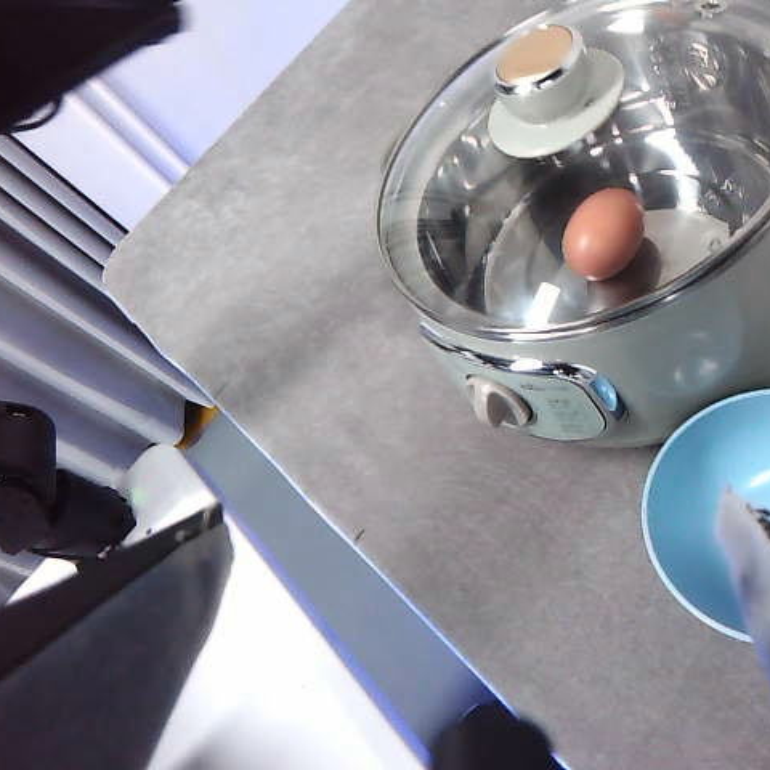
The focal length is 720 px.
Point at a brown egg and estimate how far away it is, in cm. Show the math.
Position in the image: (602, 239)
Edge pixels: (582, 276), (625, 190)
Span in pixels = sqrt((625 - 582)**2 + (276 - 190)**2) = 96 px
Actual span ~ 5.4 cm
Depth = focal length * actual span / span in pixels = 720 * 5.4 / 96 = 40.5 cm
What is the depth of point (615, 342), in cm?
32.0
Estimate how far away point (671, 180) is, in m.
0.462
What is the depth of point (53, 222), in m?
1.373
